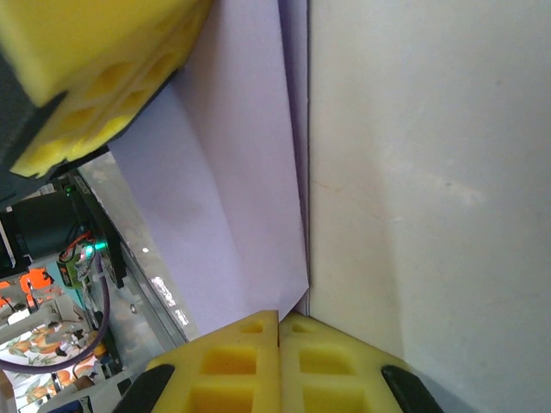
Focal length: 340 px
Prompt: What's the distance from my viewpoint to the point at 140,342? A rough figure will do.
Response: Close to 38 cm.

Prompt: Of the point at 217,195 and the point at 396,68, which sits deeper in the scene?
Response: the point at 217,195

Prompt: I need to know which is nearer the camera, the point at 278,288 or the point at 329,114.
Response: The point at 329,114 is closer.

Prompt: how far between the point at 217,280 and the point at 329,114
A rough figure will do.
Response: They're about 8 cm apart.

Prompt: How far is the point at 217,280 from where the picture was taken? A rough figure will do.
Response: About 12 cm.

